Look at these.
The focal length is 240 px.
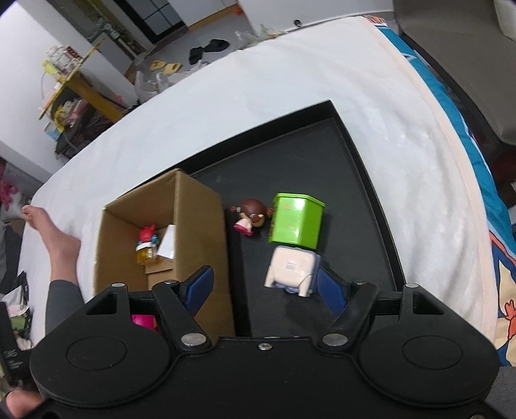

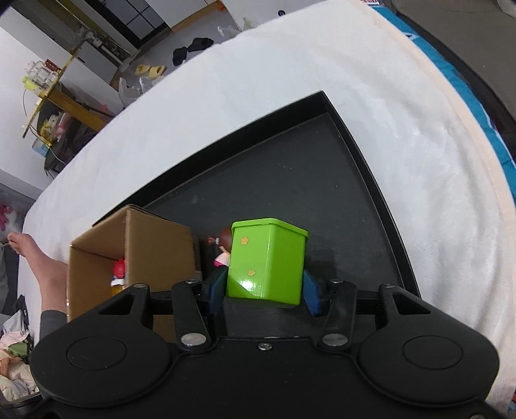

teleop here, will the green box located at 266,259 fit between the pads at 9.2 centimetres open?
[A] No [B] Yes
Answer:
[B] Yes
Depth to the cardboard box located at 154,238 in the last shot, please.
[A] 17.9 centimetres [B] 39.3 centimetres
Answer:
[A] 17.9 centimetres
